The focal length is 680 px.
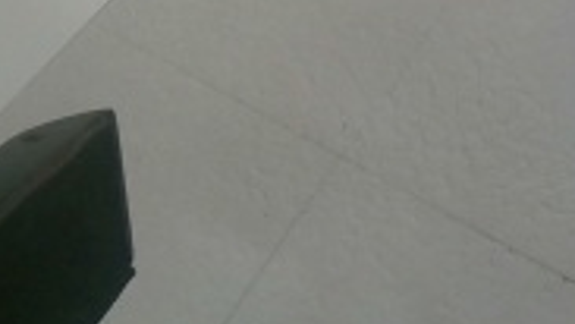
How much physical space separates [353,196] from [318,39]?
55 millimetres

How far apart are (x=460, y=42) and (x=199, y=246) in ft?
0.315

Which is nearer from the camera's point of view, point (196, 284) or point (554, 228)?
point (554, 228)

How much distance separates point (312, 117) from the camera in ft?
0.667

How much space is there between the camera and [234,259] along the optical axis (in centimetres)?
19.2

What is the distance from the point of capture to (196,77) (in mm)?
220

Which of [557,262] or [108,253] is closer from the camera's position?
[108,253]

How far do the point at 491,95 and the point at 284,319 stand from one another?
0.084 m

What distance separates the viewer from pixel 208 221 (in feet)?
0.652

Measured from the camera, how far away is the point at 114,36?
0.774ft

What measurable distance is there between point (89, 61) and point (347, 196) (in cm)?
10.1

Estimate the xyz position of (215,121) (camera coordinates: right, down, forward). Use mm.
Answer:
(-21, -13, 212)

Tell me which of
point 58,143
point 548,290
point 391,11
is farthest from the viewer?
point 391,11

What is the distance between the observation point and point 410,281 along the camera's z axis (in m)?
0.176

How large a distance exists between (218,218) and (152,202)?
0.021m

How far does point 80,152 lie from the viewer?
0.083 m

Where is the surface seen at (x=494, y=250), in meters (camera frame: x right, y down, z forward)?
(0.054, 0.023, 0.173)

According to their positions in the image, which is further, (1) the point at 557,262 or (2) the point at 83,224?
(1) the point at 557,262

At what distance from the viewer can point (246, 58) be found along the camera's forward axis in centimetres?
21.9

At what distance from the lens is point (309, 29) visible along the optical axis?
0.217m

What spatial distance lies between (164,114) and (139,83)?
0.62 inches

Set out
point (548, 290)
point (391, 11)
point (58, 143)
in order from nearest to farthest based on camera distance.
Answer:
point (58, 143) < point (548, 290) < point (391, 11)

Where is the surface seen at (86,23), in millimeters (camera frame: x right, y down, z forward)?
(-67, -47, 241)
